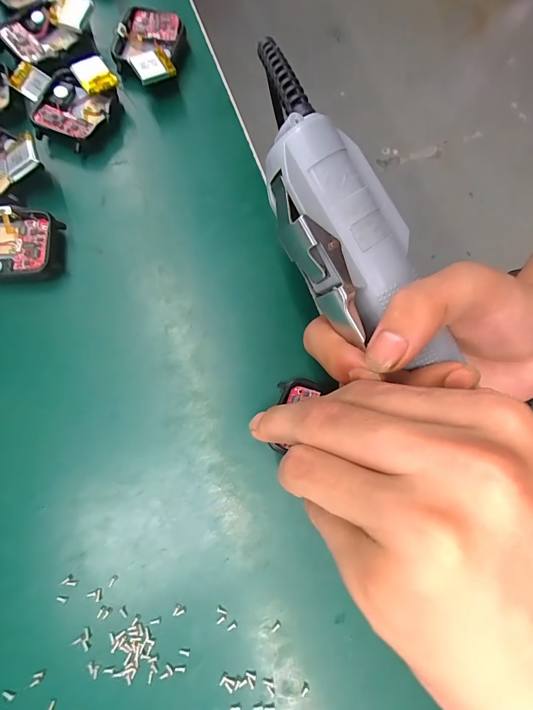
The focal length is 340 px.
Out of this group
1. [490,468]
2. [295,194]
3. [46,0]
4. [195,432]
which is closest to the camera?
[490,468]

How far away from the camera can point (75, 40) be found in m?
0.209

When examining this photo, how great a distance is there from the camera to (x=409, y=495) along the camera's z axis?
0.286ft

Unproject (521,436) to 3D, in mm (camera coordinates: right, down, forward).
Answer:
(66, 21, 89)

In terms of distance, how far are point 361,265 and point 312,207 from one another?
30 millimetres

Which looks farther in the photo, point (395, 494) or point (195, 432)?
point (195, 432)

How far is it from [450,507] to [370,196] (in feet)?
0.382

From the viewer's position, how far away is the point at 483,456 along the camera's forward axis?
0.266 ft

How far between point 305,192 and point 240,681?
203mm

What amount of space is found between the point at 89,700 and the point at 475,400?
18.8 cm

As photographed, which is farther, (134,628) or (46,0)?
(46,0)

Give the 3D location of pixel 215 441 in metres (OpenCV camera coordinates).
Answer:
(-0.025, 0.042, 0.168)

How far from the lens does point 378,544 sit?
0.088m

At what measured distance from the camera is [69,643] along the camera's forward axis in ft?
0.476

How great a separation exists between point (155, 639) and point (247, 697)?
46mm

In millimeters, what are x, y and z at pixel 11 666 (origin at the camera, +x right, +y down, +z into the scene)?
(-106, 130, 143)

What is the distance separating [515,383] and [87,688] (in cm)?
23.1

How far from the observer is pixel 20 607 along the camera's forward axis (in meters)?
0.150

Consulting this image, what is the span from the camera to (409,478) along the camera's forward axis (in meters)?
0.090

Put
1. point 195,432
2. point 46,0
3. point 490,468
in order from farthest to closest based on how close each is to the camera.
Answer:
point 46,0 > point 195,432 > point 490,468

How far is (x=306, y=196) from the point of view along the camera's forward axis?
13.4cm

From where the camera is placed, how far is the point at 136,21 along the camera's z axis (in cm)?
21.2

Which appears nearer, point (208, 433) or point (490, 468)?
point (490, 468)
